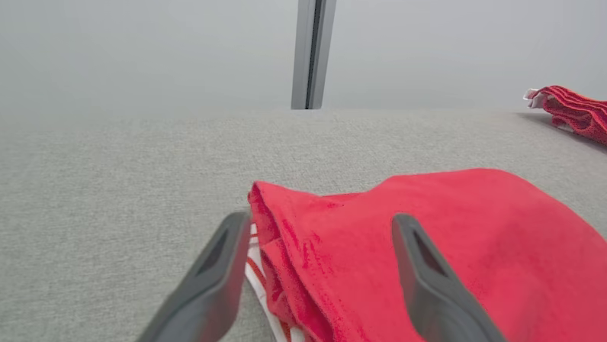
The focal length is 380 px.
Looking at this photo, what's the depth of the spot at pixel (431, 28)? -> about 744 mm
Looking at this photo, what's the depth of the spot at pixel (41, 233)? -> about 229 mm
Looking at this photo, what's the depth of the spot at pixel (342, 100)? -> about 788 mm
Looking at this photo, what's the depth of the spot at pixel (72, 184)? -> about 276 mm
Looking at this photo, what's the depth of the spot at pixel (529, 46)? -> about 808 mm
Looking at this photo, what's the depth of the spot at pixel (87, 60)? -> about 647 mm
